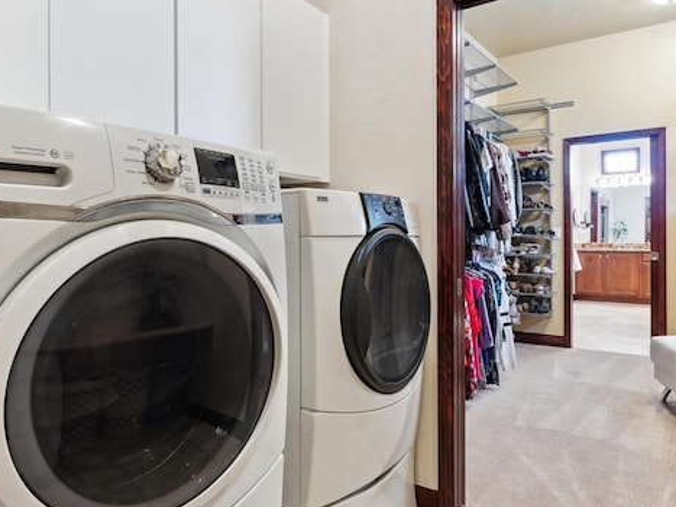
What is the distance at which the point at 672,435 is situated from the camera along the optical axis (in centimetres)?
236

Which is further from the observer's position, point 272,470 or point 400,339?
point 400,339

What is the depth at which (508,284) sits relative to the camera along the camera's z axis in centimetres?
444

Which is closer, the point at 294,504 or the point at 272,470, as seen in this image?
the point at 272,470

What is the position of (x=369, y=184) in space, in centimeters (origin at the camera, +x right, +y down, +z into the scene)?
(13, -28, 186)

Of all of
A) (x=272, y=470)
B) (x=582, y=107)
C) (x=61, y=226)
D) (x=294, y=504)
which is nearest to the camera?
(x=61, y=226)

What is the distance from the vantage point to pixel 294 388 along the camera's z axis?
134 cm

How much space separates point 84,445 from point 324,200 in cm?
83

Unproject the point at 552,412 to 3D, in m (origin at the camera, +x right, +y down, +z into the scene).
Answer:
(1.27, 0.94, 2.69)

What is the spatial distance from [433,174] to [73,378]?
1.33 meters

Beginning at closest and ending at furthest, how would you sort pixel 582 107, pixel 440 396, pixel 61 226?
pixel 61 226 < pixel 440 396 < pixel 582 107

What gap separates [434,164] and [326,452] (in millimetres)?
1049

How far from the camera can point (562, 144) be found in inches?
171

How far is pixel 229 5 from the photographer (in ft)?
5.09

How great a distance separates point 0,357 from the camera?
64 cm

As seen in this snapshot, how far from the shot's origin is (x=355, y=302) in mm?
1358

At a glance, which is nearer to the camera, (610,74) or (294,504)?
(294,504)

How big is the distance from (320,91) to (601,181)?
7743 millimetres

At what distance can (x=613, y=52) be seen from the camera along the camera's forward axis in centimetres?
411

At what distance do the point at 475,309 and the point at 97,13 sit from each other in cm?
238

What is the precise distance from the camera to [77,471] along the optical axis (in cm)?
74

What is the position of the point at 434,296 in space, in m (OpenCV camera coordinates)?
(0.36, 0.16, 1.69)

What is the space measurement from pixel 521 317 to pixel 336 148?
3.29 meters
